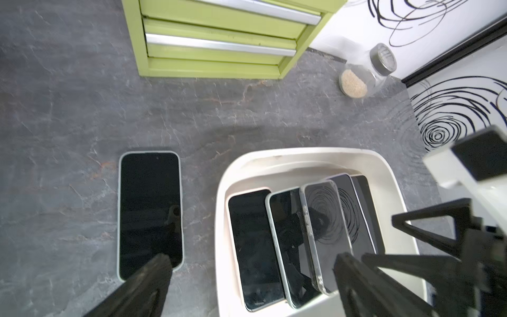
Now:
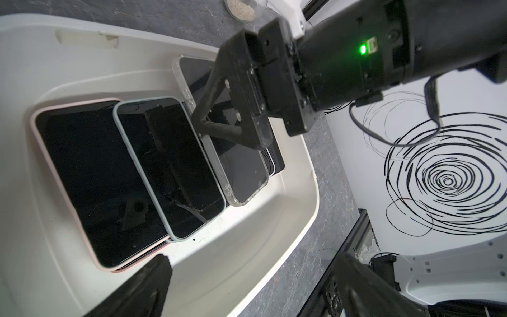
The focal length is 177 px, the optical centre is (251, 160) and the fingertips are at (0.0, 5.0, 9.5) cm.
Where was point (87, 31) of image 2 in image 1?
[268, 156]
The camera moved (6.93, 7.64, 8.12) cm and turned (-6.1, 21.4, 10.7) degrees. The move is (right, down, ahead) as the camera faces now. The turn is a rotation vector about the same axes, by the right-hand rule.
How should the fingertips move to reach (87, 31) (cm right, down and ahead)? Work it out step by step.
Same point in image 1: (268, 156)
Lens distortion: small
Without the rotation = (268, 156) rotated by (6.1, -21.4, -10.7) degrees = (198, 140)
Parallax in x = 198 − 87 = 111 px
Pixels from centre = 198 − 251 = -53 px
Depth = (focal length × move right − pixels from centre × move ahead) ÷ parallax = (177 × 6.93 − (-53) × 8.12) ÷ 111 = (1226.61 − (-430.36)) ÷ 111 = 1656.97 ÷ 111 = 14.9 cm
Right of the camera ≈ -13.9 cm
Down from the camera ≈ -10.1 cm
From the fingertips = (right, down, depth) − fingertips = (-13.9, -10.1, 14.9) − (0.0, 5.0, 9.5) = (-13.9, -15.1, 5.4) cm
Would the fingertips close on that exact spot? no
